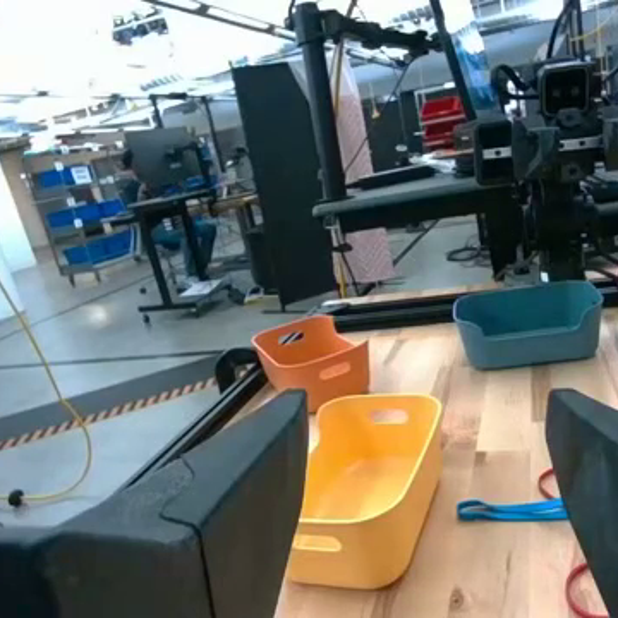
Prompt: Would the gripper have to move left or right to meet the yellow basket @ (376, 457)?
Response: Left.

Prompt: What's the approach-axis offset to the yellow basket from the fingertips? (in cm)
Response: 29.4cm.

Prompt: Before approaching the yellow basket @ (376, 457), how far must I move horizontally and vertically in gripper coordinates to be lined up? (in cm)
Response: 1.3cm to the left; 21.2cm down.

